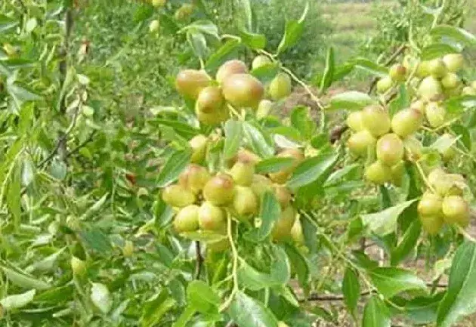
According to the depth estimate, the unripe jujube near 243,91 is 1.20 meters from the camera.
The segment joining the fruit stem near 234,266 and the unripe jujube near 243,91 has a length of 0.13 meters.
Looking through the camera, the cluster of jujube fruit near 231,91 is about 1.21 meters away.
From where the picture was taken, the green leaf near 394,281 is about 1.25 meters away.
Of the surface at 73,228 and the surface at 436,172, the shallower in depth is the surface at 436,172.
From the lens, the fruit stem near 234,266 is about 1.19 meters away.
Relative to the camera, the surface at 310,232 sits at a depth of 1.27 meters.
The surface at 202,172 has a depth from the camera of 1.23 meters.
